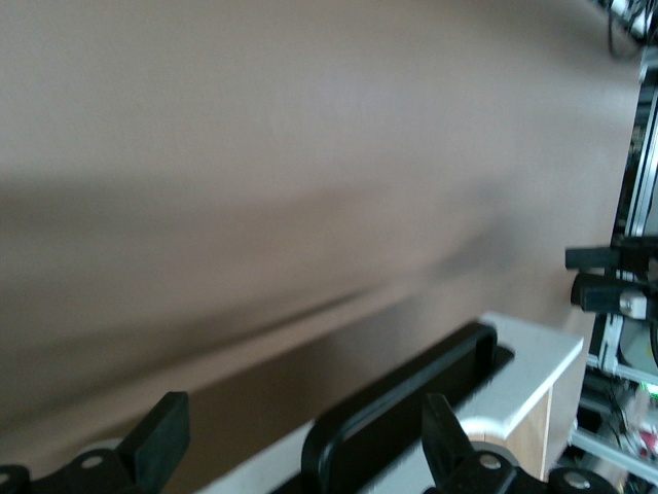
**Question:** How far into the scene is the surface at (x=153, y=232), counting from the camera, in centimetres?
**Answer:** 24.5 centimeters

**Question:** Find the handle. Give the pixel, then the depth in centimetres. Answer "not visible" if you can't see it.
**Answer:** (x=401, y=413), 24.2 centimeters

